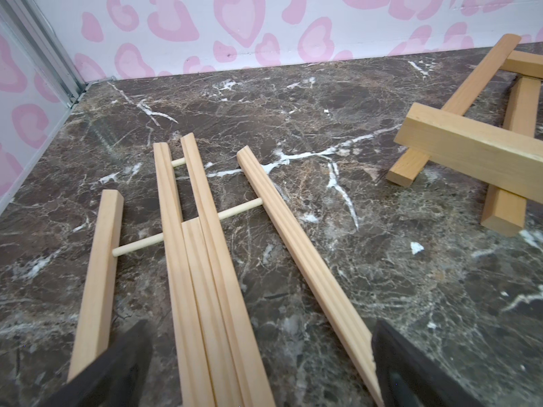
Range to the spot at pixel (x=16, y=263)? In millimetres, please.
The spot at pixel (x=16, y=263) has a depth from the camera of 177 millimetres.

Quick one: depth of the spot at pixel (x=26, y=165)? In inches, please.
The range from the camera to the spot at pixel (x=26, y=165) is 11.9 inches.

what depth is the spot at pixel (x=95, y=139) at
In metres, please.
The spot at pixel (x=95, y=139) is at a depth of 0.261 metres.

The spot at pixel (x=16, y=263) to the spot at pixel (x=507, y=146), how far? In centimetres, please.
From the spot at pixel (x=16, y=263) to the spot at pixel (x=507, y=146) it is 38.6 centimetres.

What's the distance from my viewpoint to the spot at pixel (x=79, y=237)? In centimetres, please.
The depth of the spot at pixel (x=79, y=237) is 19.0 centimetres.

